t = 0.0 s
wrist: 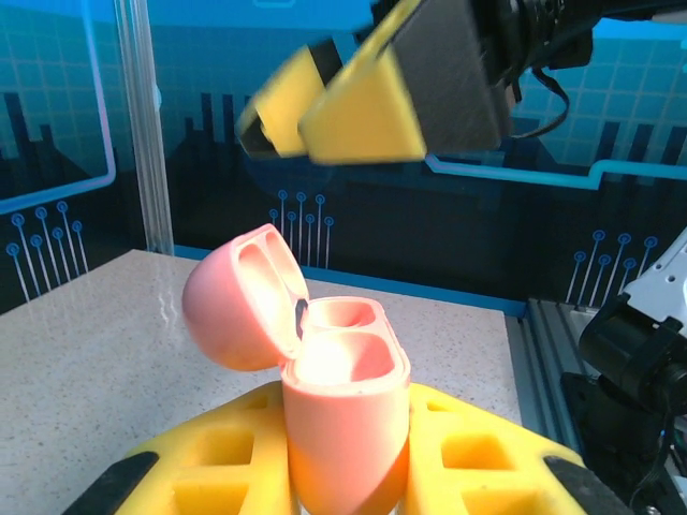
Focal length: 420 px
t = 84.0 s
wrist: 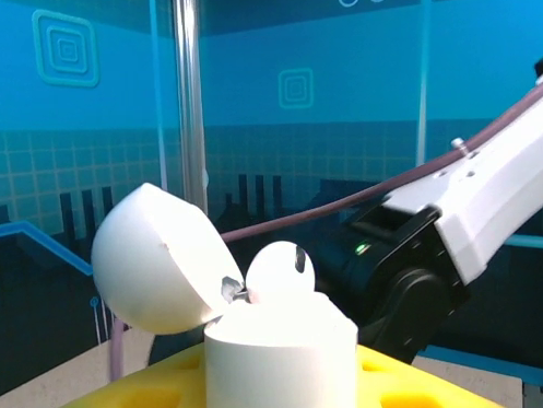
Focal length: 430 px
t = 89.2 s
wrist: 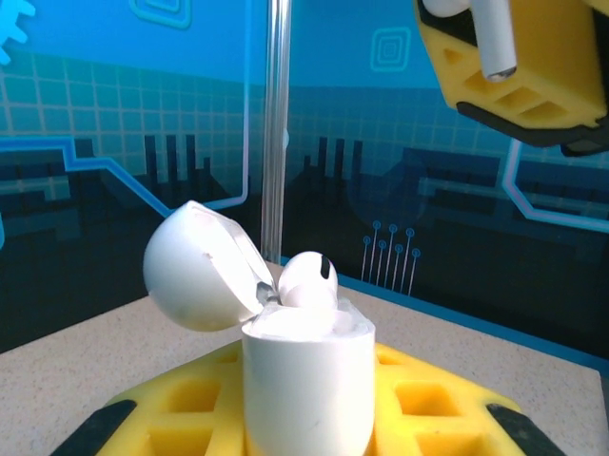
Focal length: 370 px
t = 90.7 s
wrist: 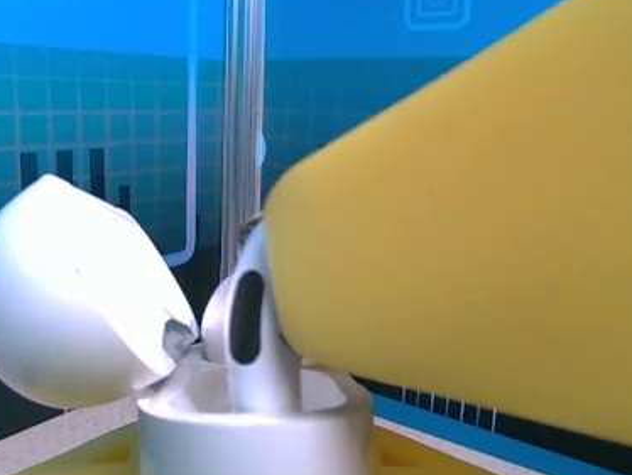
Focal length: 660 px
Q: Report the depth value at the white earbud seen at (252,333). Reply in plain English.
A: From the viewpoint of this photo, the white earbud seen at (252,333) is 2.2 inches away.
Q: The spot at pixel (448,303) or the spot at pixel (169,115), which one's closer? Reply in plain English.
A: In the comparison between the spot at pixel (169,115) and the spot at pixel (448,303), the closer to the camera is the spot at pixel (448,303).
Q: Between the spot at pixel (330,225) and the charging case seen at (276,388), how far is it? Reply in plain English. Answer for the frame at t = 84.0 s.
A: The charging case seen at (276,388) and the spot at pixel (330,225) are 32.0 inches apart.
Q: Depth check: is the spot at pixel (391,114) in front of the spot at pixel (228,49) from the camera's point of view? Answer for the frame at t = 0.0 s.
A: yes
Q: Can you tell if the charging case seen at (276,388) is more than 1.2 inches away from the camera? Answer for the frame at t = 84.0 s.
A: yes
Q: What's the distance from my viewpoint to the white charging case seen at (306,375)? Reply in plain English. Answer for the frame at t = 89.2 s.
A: The camera sees the white charging case seen at (306,375) at a depth of 2.0 inches.
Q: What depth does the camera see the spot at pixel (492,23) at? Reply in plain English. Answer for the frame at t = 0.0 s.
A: Along the camera's viewing axis, the spot at pixel (492,23) is 5.9 inches out.
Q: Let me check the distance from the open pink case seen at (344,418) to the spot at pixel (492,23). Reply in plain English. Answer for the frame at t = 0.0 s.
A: A string stretched from the open pink case seen at (344,418) to the spot at pixel (492,23) would measure 5.9 inches.
